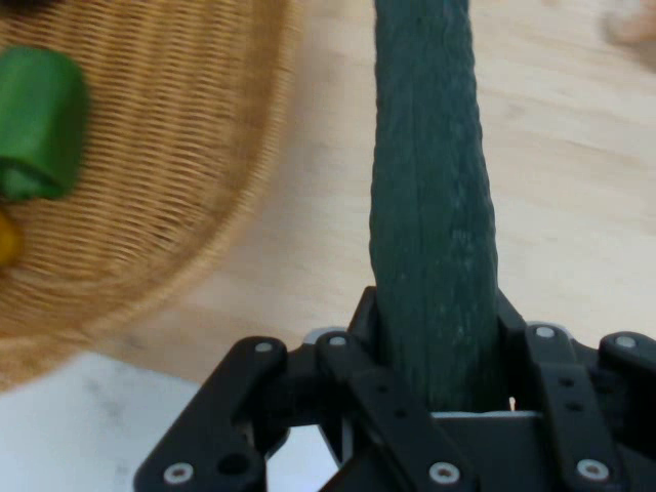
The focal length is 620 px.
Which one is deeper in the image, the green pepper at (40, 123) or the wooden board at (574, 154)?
The wooden board.
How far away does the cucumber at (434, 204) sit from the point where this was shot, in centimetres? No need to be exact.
17 cm.
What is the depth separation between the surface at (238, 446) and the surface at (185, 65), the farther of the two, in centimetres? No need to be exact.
31 cm.
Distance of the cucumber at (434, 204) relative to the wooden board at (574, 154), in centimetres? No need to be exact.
27 cm.
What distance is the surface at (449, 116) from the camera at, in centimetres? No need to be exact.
17 cm.
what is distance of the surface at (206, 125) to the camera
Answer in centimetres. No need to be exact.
41 cm.
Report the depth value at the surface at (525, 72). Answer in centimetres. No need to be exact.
42 cm.
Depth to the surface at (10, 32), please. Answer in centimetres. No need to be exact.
43 cm.
